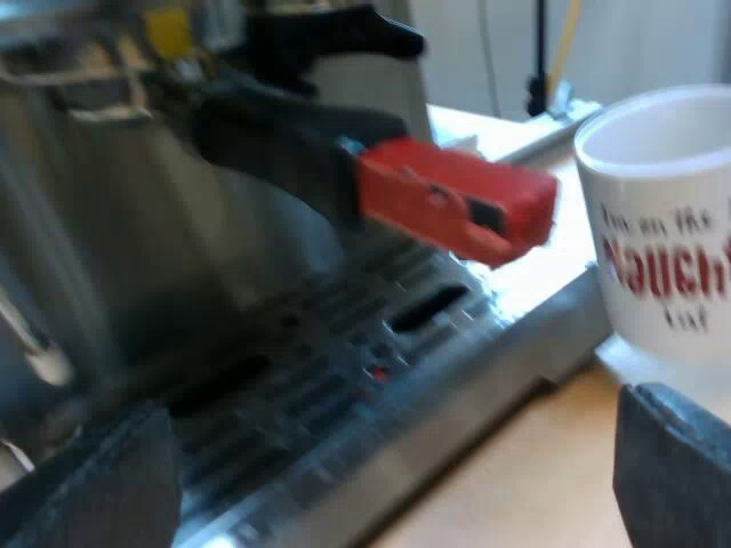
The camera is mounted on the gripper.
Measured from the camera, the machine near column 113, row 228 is 31.9 cm away.
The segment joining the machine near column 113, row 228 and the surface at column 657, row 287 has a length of 25.0 cm.
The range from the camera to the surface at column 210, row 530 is 26.0 cm.
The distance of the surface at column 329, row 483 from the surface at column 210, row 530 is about 4.9 cm.
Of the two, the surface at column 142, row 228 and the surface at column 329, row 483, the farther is the surface at column 142, row 228.
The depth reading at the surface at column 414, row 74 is 42.5 cm.
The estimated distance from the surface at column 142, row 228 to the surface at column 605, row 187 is 21.3 cm.
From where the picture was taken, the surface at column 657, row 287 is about 31.9 cm away.
